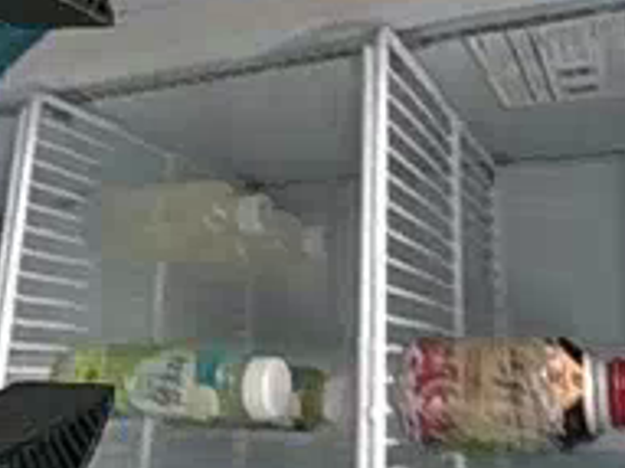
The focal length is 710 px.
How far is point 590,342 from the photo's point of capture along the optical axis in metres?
0.657

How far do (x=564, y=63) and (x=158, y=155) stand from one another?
1.248ft

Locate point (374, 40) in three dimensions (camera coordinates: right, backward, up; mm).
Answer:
(38, -424, 117)

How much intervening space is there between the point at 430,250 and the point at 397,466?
0.508 ft

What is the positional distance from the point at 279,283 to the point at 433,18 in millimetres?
441

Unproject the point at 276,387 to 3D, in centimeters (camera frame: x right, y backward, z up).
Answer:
(-2.3, -48.7, -10.3)

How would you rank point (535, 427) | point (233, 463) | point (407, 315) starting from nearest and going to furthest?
point (535, 427) < point (407, 315) < point (233, 463)

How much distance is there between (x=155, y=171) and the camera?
0.679 m

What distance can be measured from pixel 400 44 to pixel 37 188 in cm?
29.5

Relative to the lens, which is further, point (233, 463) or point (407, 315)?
point (233, 463)

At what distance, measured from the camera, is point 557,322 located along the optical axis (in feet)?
2.206

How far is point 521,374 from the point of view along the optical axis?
0.372 meters

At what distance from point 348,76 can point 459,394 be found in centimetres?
24.2

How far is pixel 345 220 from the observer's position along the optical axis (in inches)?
30.76

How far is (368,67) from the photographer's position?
1.364 feet

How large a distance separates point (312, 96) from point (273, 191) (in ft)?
0.917

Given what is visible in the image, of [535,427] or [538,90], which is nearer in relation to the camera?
[535,427]

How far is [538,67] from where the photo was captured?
48.7 cm

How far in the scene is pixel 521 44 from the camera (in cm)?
45.3

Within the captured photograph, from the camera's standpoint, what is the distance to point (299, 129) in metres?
0.620

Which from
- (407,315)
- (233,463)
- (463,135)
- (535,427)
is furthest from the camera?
(233,463)

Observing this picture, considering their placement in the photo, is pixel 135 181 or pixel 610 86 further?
pixel 135 181

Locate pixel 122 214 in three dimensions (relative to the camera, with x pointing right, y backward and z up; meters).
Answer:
(-0.149, -0.575, 0.016)
